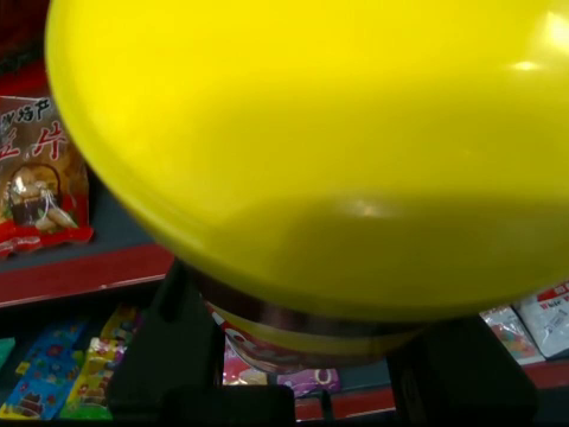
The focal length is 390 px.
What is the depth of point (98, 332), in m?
0.832
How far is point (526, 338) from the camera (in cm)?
63.9
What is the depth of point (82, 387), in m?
0.743
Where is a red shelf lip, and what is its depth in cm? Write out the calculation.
Location: (130, 266)
Edges: (27, 269), (33, 300)
Size in the image = sqrt((33 - 27)**2 + (300 - 269)**2) = 32 px
True size ~ 3.6 cm
Distance from the camera = focal length * true size / size in the image = 390 * 3.6 / 32 = 43.9 cm
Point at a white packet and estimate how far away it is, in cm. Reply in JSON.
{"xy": [562, 313], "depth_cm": 64.1}
